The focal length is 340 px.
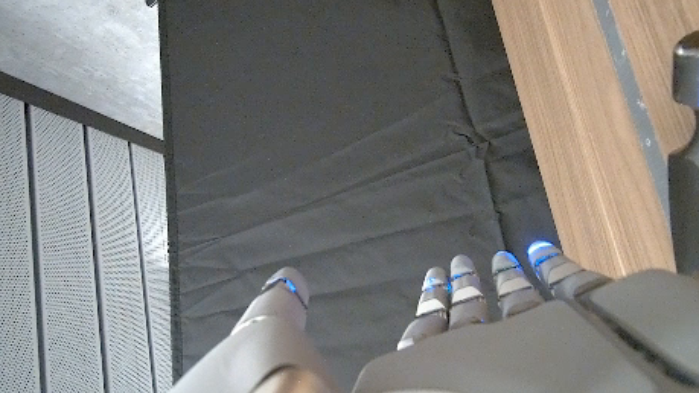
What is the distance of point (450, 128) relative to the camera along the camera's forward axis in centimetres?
63.7

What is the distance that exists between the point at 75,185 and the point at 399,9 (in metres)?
1.534

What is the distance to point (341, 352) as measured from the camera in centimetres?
65.6

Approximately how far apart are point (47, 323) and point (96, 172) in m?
0.631

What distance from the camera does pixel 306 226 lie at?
0.754m

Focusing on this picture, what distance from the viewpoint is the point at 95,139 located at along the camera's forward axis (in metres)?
1.692

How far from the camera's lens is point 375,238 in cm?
67.8

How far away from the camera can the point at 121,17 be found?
4.388 feet

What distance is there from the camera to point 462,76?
64.3cm

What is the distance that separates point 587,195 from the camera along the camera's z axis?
32.9 cm

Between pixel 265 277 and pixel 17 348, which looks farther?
pixel 17 348

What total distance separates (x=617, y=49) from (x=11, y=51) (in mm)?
1863

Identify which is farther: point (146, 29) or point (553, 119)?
point (146, 29)

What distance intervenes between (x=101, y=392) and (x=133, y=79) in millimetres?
1197

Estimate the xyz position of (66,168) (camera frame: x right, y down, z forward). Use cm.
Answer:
(-118.0, -9.6, 154.3)

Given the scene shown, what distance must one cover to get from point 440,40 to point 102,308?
161.2cm

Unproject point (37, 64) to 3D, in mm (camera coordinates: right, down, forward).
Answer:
(-1189, -451, 1466)

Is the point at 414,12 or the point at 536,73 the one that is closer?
the point at 536,73

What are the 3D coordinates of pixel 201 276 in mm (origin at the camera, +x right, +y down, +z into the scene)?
(-361, 185, 849)

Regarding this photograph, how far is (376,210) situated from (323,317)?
23.4cm

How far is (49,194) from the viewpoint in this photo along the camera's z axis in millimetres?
1452

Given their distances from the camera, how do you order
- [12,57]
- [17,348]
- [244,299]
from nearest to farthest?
[244,299] → [17,348] → [12,57]

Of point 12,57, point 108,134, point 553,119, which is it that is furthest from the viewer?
point 108,134
